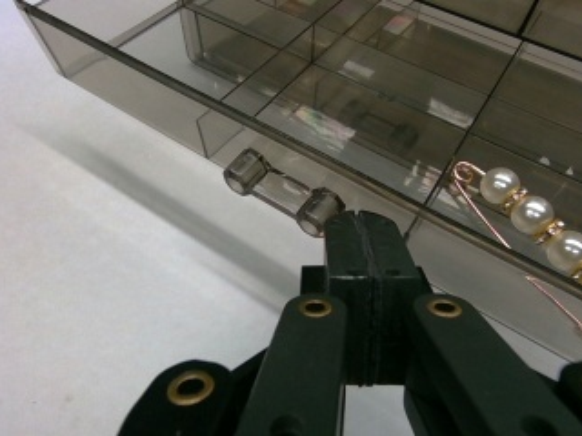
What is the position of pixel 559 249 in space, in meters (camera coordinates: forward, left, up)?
(0.104, -0.075, -0.009)

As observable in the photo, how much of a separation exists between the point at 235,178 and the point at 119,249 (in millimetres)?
68

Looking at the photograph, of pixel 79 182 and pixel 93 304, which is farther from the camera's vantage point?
pixel 79 182

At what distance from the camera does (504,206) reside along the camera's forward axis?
12.1cm

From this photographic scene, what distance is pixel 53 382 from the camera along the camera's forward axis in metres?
0.125

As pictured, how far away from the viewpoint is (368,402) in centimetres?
12.1

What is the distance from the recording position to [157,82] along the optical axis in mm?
112

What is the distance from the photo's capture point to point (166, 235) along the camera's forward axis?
15.7 cm

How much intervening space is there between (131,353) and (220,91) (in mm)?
137

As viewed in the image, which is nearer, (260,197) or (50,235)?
(260,197)

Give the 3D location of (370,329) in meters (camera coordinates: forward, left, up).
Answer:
(0.074, -0.015, -0.021)

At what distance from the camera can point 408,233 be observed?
8.7 cm

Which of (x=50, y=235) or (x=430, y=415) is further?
(x=50, y=235)

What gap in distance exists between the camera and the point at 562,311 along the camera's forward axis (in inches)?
2.84

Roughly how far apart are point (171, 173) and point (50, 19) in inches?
2.65

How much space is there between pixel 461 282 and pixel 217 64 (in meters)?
0.175

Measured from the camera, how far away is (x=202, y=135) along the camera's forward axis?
12.3 centimetres
